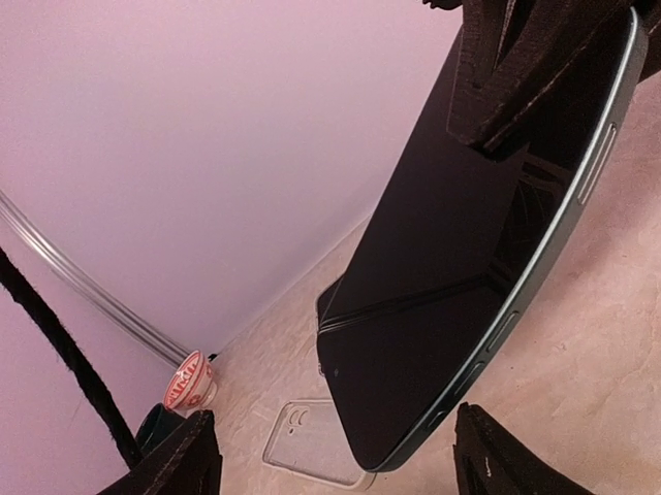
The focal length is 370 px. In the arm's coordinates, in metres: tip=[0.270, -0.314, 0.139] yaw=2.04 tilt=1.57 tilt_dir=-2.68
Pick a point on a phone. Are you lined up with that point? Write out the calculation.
Phone: at (454, 279)
Where the gripper would land, going straight down: (359, 442)
Offset right in the picture ≈ 0.050 m
Offset up in the picture ≈ 0.010 m
Picture right, in the arm's axes = (cos(yaw), sin(yaw)) = (cos(2.04), sin(2.04)) = (-0.452, 0.892)
Picture up, in the arm's axes = (-sin(yaw), cos(yaw)) = (-0.892, -0.452)
Move = offset right * picture right + offset up * picture up = 0.050 * (-0.452, 0.892) + 0.010 * (-0.892, -0.452) = (-0.032, 0.040) m
Goal = tip + move = (0.270, -0.314) + (-0.032, 0.040) = (0.238, -0.274) m
Distance to move = sqrt((-0.032)^2 + 0.040^2) = 0.051 m
Lined up (within 0.02 m)? 0.051 >= 0.02, so no
